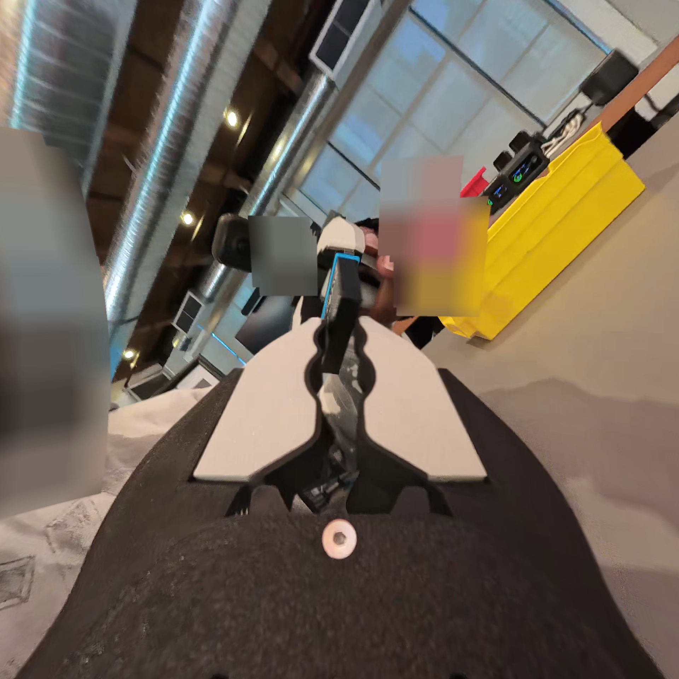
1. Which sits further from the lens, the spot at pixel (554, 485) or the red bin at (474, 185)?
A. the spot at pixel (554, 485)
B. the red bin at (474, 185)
B
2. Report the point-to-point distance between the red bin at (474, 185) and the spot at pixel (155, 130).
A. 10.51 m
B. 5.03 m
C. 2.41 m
C
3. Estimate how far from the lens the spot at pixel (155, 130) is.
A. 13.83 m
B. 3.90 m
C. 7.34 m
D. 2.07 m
D
